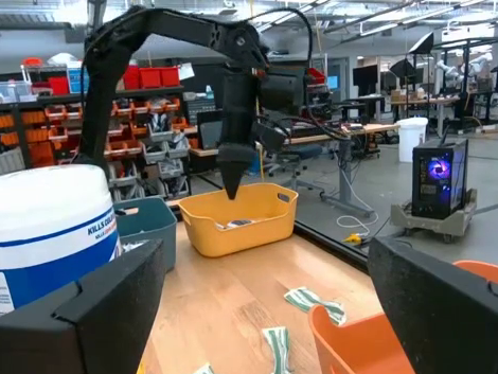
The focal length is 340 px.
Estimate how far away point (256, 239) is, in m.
0.592
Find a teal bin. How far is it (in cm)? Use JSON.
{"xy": [144, 216], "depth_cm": 68.4}
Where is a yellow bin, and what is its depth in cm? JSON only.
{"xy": [265, 202], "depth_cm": 70.6}
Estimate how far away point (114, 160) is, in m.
2.247
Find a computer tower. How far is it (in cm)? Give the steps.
Position in the image: (439, 160)
Opposite edges: (438, 218), (440, 146)
Span in pixels = √((440 − 438)² + (218 − 146)²) = 72 px
Actual span ≈ 50.0 cm
Distance = focal length × actual span / span in pixels = 340 × 50.0 / 72 = 236.1 cm
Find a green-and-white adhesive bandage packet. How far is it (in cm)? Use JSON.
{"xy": [302, 298], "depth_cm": 43.6}
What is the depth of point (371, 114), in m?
4.934
